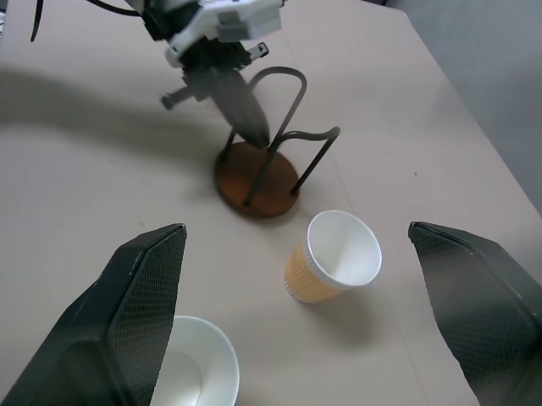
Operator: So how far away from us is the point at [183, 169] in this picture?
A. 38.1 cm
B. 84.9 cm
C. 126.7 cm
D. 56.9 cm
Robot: A
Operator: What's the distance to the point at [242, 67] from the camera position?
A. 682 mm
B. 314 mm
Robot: B
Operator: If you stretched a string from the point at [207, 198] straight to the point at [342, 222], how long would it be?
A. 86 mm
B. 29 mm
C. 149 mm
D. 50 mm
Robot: C
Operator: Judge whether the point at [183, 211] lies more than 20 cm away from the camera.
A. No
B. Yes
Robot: B
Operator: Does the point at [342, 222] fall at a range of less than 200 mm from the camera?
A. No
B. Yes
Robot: A
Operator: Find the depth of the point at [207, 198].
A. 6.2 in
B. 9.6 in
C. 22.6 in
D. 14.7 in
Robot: D
